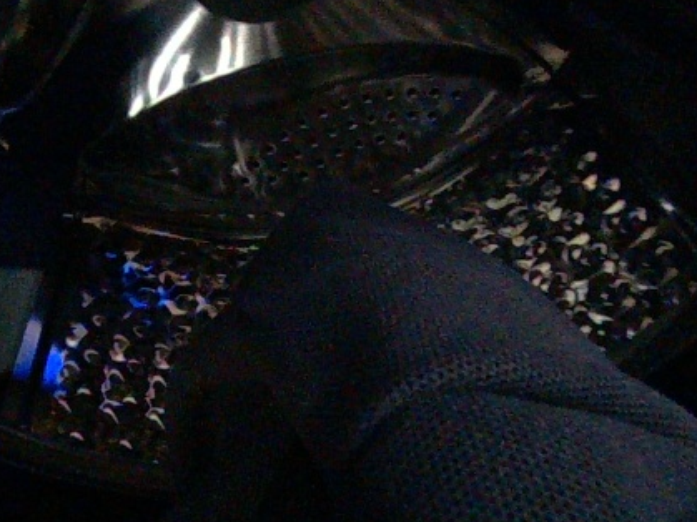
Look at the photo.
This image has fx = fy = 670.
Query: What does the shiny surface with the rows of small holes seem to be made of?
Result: Shiny metal, likely steel
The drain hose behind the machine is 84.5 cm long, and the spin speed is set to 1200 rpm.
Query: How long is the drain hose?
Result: The drain hose is 84.5 cm long.
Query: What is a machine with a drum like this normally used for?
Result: Washing laundry
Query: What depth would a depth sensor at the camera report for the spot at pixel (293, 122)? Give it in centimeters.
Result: 55.6 cm
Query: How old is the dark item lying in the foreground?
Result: I can't tell its age from a photo.
